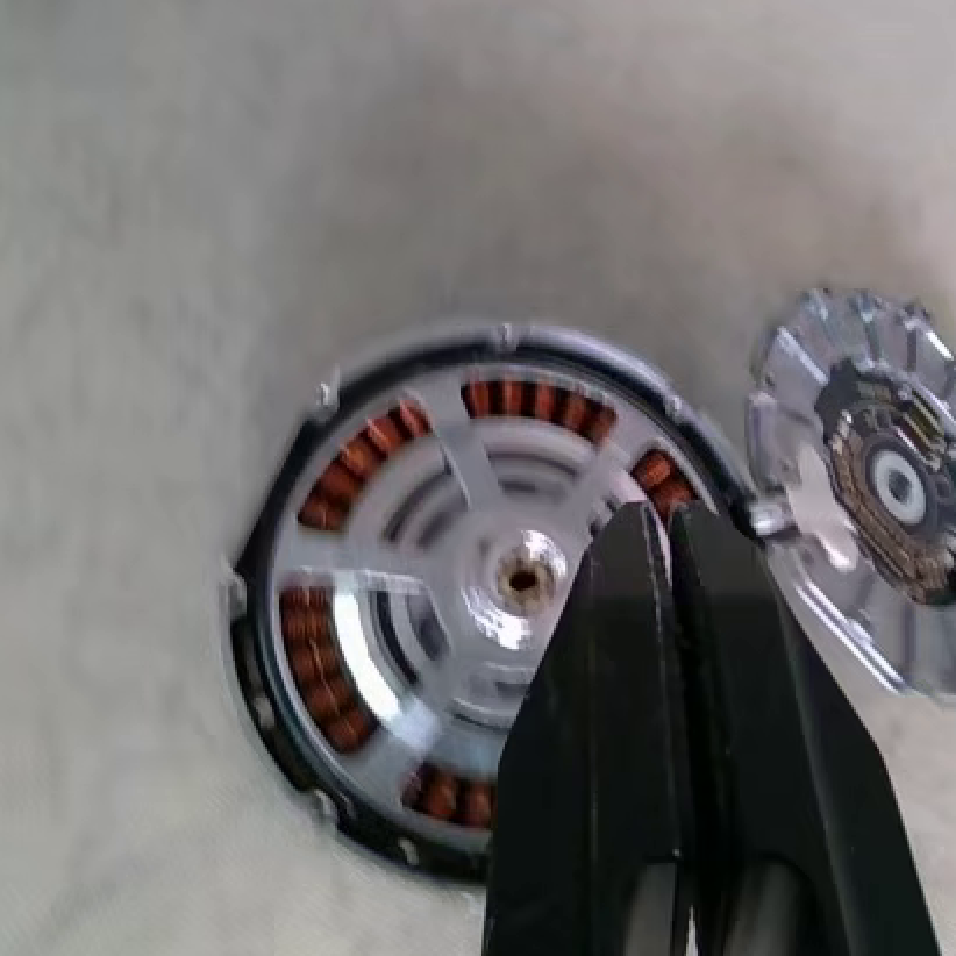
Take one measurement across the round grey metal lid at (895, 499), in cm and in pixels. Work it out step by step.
Physical span: about 8.4 cm
Opposite edges: (841, 294), (948, 696)
Span in the image = sqrt((948 - 841)^2 + (696 - 294)^2) = 416 px
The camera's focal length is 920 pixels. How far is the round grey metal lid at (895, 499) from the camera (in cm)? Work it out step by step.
Distance = focal length * physical span / span in the image = 920 * 8.4 / 416 = 18.6 cm
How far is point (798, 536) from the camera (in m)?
0.159
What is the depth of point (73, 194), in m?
0.171
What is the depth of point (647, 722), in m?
0.067
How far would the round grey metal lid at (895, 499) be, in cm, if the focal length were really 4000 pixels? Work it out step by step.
Distance = focal length * physical span / span in the image = 4000 * 8.4 / 416 = 80.8 cm
